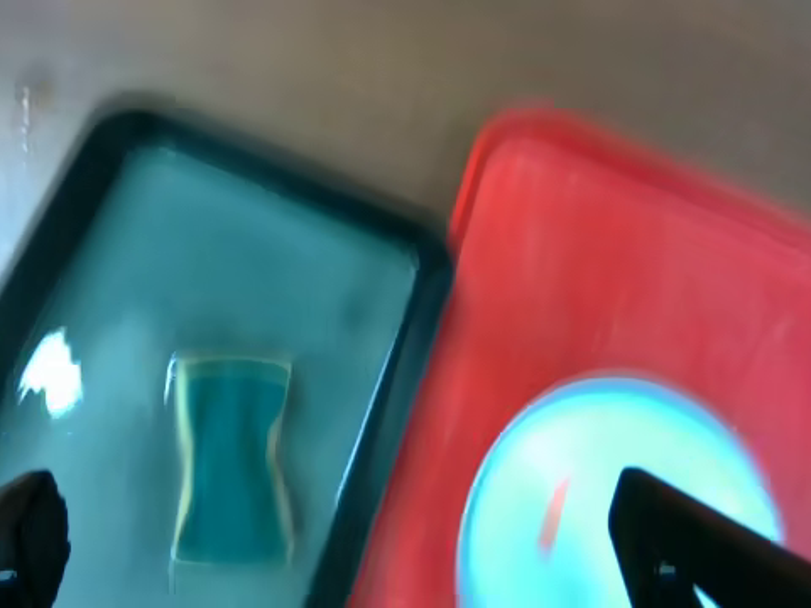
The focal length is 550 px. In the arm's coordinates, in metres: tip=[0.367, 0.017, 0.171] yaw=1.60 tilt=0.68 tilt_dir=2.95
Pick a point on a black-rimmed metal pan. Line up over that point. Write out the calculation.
Black-rimmed metal pan: at (271, 237)
Spot straight below the gripper: (273, 446)
Gap right in the picture ~ -0.004 m
Gap up in the picture ~ 0.108 m
Picture right, in the arm's axes = (cos(yaw), sin(yaw)) = (cos(1.60), sin(1.60)) = (-0.029, 1.000)
Picture up, in the arm's axes = (-sin(yaw), cos(yaw)) = (-1.000, -0.029)
Move = gap right * picture right + gap up * picture up = -0.004 * (-0.029, 1.000) + 0.108 * (-1.000, -0.029) = (-0.108, -0.007) m
New position = tip + move = (0.367, 0.017) + (-0.108, -0.007) = (0.259, 0.010) m
Distance to move = sqrt((-0.108)**2 + (-0.007)**2) = 0.108 m
Lined up before the move (within 0.02 m)? 0.108 >= 0.02, so no
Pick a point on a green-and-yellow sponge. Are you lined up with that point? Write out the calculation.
Green-and-yellow sponge: at (232, 456)
Spot straight below the gripper: (273, 446)
Gap right in the picture ~ -0.019 m
Gap up in the picture ~ -0.005 m
Picture right, in the arm's axes = (cos(yaw), sin(yaw)) = (cos(1.60), sin(1.60)) = (-0.029, 1.000)
Picture up, in the arm's axes = (-sin(yaw), cos(yaw)) = (-1.000, -0.029)
Move = gap right * picture right + gap up * picture up = -0.019 * (-0.029, 1.000) + (-0.005) * (-1.000, -0.029) = (0.006, -0.019) m
New position = tip + move = (0.367, 0.017) + (0.006, -0.019) = (0.373, -0.002) m
Distance to move = sqrt(0.006**2 + (-0.019)**2) = 0.01992 m
Lined up (within 0.02 m)? 0.01992 < 0.02, so yes
